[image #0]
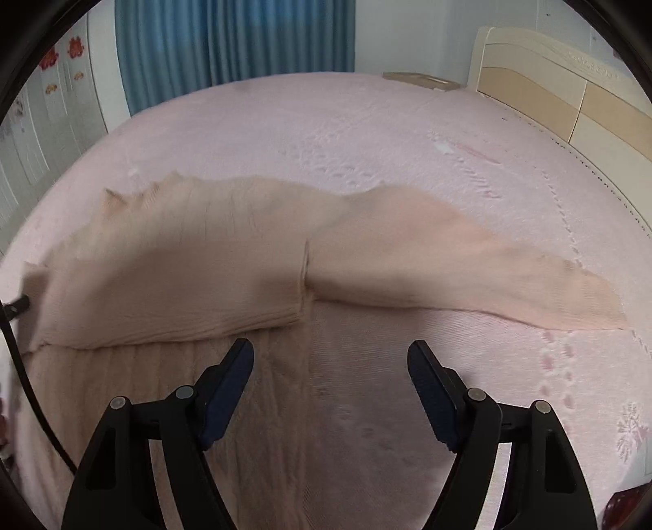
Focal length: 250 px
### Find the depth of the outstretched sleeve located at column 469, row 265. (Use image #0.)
18.4 centimetres

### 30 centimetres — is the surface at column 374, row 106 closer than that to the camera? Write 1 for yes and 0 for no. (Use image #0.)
0

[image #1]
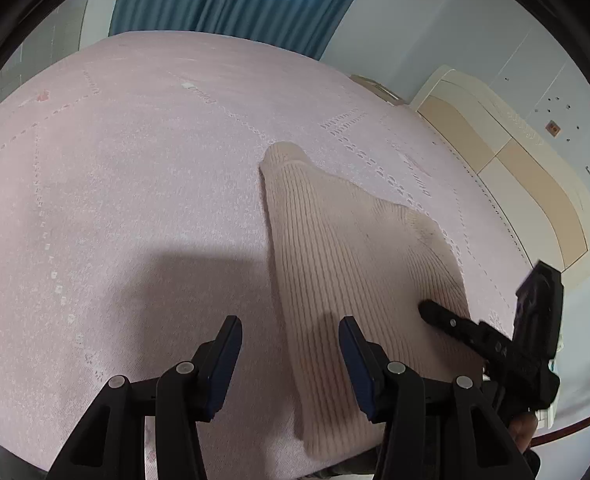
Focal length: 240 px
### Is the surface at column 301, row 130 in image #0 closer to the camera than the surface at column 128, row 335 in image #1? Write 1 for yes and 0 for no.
0

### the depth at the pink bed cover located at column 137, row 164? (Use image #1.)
22.7 centimetres

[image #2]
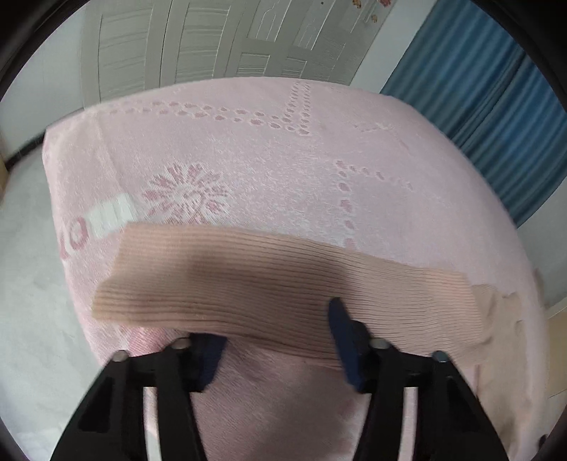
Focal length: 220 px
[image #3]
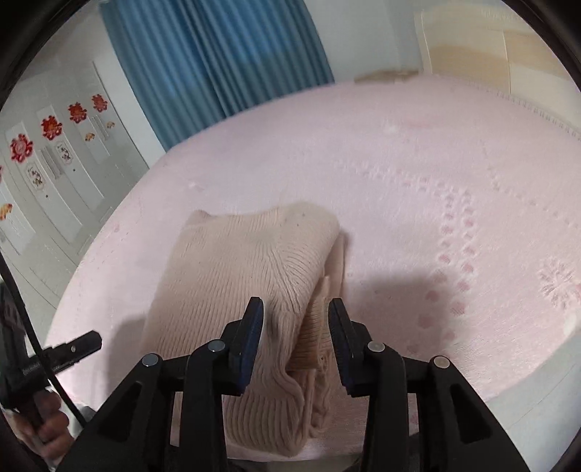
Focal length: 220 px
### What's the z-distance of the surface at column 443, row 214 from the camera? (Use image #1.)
50.0 centimetres

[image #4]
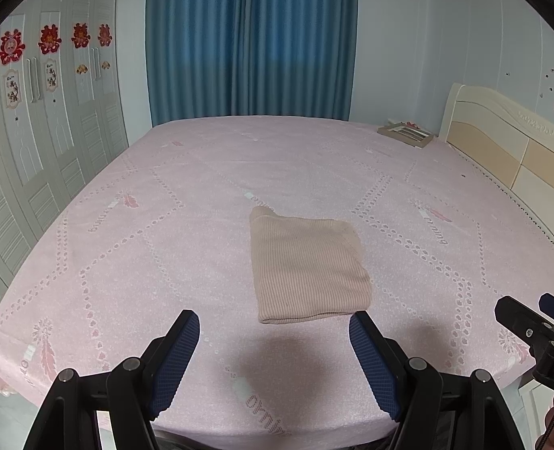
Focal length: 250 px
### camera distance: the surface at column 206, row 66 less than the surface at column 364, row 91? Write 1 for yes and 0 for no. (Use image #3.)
0

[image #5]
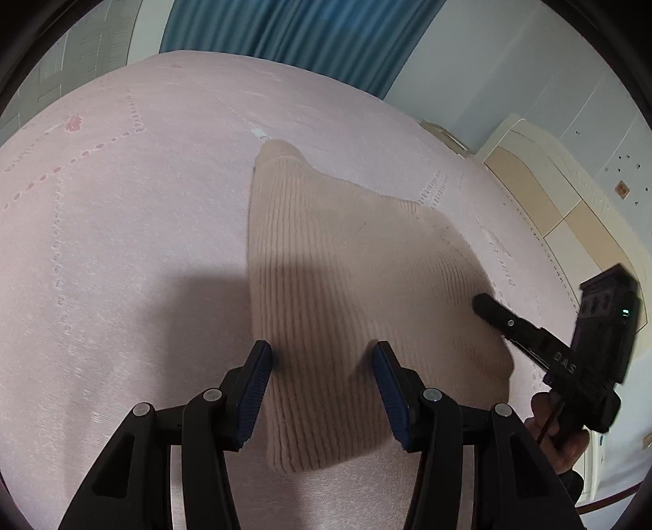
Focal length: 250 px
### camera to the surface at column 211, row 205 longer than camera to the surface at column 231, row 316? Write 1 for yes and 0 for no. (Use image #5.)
1

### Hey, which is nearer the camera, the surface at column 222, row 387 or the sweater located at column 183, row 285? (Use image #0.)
the surface at column 222, row 387

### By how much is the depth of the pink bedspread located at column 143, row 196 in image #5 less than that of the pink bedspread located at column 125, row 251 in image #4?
30.4 centimetres

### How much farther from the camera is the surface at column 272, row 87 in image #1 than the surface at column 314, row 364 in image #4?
22.0 centimetres

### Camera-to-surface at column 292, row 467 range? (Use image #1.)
11.9 centimetres

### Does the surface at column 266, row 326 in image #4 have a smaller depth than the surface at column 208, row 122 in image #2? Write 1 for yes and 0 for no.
0

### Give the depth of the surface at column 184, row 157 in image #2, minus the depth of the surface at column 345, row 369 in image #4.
-13.2 centimetres

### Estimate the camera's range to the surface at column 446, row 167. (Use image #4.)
111.4 centimetres

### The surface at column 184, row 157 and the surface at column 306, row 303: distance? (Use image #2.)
17.2 centimetres

